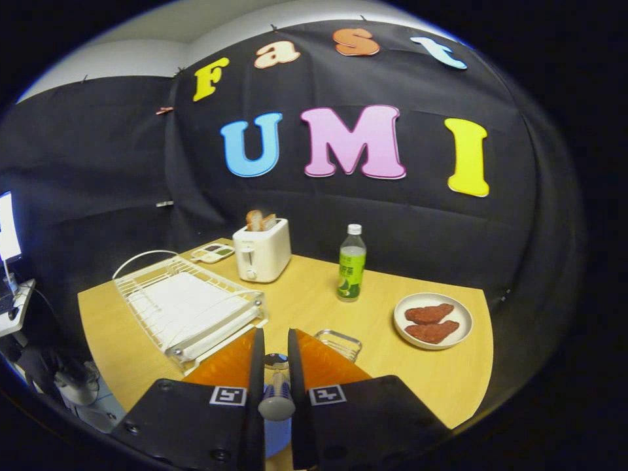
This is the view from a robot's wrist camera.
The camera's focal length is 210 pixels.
I'd like to know the distance between the white dish rack located at [188, 304] and point [377, 274].

562 mm

State how much farther from the camera the white dish rack located at [188, 304] is than the white plate located at [434, 320].

78 mm

Which of the green-labelled bottle located at [352, 264] and the white toaster located at [262, 250] is the camera farther from?

The white toaster

camera distance: point [267, 197] less than the wooden table located at [311, 304]? (Y/N)

N

distance camera point [210, 308]

457 mm

